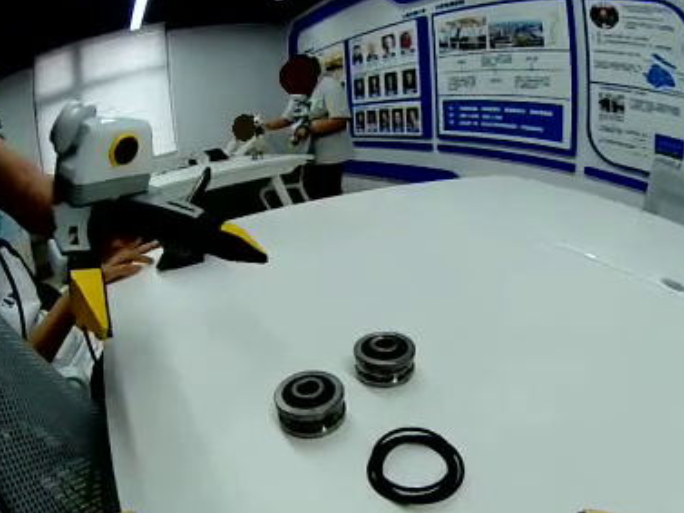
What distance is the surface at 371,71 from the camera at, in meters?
3.292 m

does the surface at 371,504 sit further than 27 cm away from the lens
no

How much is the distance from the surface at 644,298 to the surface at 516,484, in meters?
0.327 m

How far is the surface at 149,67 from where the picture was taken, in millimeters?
3704 mm

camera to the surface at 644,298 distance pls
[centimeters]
33.8 cm

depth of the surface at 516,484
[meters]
0.151 m

